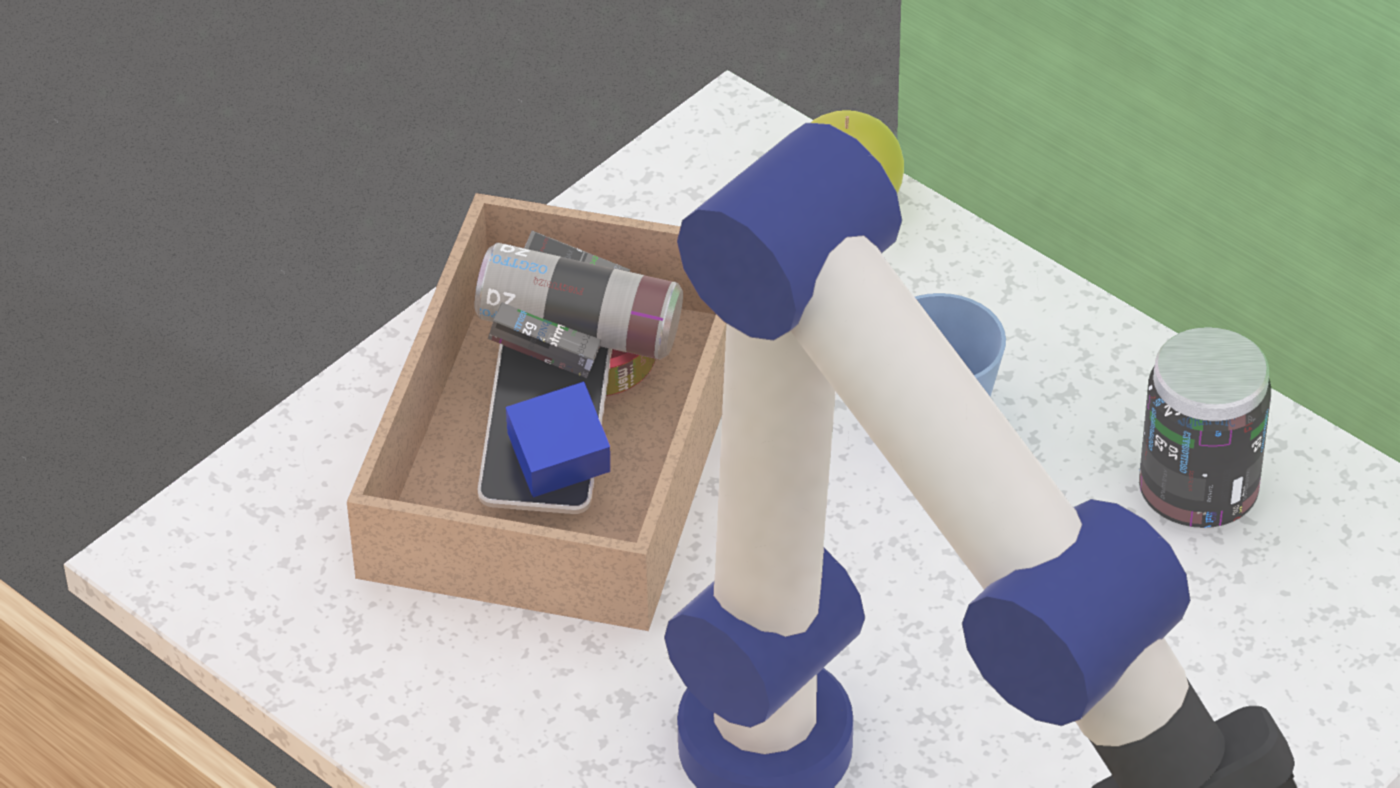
the jar at pixel (1205, 428) observed depth - 2.6 m.
Distance (the block at pixel (558, 439), the point at (759, 371)) - 0.4 m.
nearer to lens (the point at (874, 101) / the point at (800, 782)) - The point at (800, 782).
farther from camera (the point at (1231, 734) vs the can at pixel (582, 298)) - The can at pixel (582, 298).
the block at pixel (558, 439) observed depth - 2.6 m.
camera range to the point at (759, 371) - 2.2 m.
spatial distance the can at pixel (582, 298) to the jar at pixel (1205, 428) - 0.4 m.
lens-to-point at (407, 479) distance - 2.7 m.
